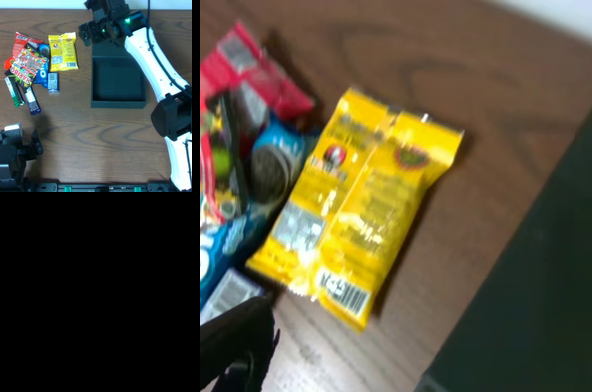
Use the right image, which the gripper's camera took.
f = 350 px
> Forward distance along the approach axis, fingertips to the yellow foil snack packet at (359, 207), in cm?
17
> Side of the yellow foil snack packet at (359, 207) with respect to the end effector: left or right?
left
